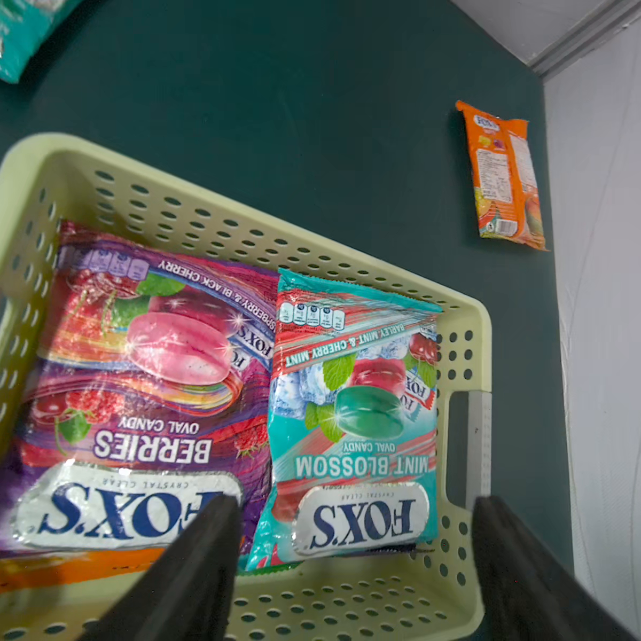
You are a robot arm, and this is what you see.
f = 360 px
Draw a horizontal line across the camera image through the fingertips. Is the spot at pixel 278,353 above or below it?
Above.

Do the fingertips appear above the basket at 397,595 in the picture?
Yes.

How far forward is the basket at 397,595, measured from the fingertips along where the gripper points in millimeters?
86 millimetres.

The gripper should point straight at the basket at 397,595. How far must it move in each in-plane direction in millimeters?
Right 32 millimetres, then down 202 millimetres.

